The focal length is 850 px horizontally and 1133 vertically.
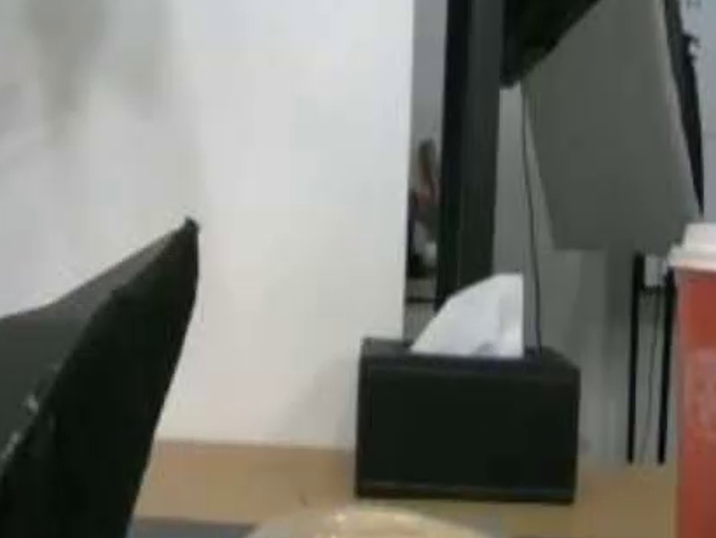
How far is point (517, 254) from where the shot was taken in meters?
2.833

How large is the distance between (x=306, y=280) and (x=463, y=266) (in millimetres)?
221

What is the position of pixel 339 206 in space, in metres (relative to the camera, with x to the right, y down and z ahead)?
(-0.018, -0.049, 0.891)

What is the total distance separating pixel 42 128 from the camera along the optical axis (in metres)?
0.913

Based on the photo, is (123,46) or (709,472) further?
(123,46)

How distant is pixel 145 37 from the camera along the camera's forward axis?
90.5cm

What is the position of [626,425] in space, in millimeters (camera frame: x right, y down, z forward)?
(931, 407, 2847)

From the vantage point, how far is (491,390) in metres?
0.728

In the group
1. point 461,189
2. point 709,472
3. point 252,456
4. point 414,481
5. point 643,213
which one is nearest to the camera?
point 709,472

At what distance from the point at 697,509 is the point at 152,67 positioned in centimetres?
65.9

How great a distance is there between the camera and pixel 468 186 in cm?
101.6

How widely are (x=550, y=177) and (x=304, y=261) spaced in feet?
4.308

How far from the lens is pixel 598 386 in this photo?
2.878 metres

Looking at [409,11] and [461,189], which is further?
[461,189]

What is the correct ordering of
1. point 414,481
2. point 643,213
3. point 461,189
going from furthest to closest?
point 643,213 → point 461,189 → point 414,481

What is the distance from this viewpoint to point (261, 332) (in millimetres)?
897

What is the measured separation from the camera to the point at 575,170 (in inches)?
78.72

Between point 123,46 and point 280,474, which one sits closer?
point 280,474

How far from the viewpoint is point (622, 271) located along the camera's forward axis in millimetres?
2863

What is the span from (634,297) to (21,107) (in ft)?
7.287

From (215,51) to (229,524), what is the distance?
403mm

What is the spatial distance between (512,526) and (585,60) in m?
1.351

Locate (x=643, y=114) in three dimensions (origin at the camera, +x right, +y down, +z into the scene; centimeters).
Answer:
(61.9, -25.3, 177.5)
